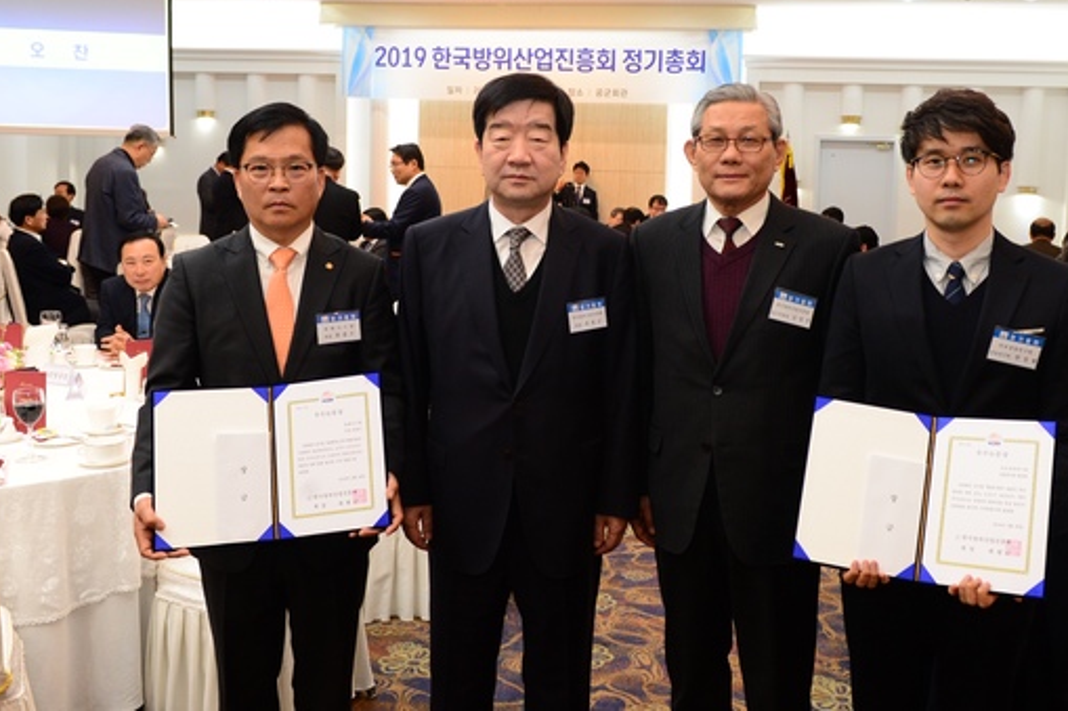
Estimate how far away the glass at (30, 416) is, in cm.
292.7
